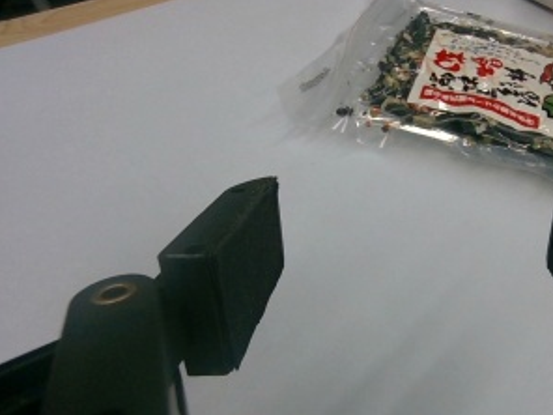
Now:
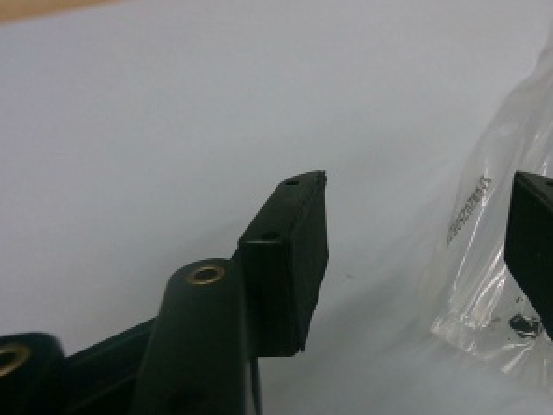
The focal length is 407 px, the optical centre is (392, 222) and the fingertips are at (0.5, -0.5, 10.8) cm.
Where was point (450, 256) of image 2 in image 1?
[304, 96]
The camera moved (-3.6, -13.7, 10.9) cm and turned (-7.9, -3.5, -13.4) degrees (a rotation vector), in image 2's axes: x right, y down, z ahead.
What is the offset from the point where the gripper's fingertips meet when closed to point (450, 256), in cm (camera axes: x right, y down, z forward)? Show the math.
In image 1: (304, 96)
Lens distortion: small
With the camera's turn undone = (304, 96) rotated by (7.9, 3.5, 13.4) degrees = (365, 18)
Disparity in y = 18 − 256 = -238 px
Pixels from centre = 18 − 222 = -204 px
Depth = (focal length × move down − pixels from centre × move ahead) ÷ disparity = (407 × (-13.7) − (-204) × 10.9) ÷ (-238) = (-5575.9 − (-2223.6)) ÷ (-238) = -3352.3 ÷ (-238) = 14.1 cm
Right of the camera = (x − centre x) × depth ÷ focal length = (450 − 392) × 14.1 ÷ 407 = 2.0 cm
Down from the camera = (y − centre y) × depth ÷ focal length = (256 − 222) × 14.1 ÷ 407 = 1.2 cm
Offset = (right, down, depth) − fingertips = (2.0, 1.2, 14.1) − (0.5, -0.5, 10.8) = (1.5, 1.7, 3.3) cm
Between the fingers? no
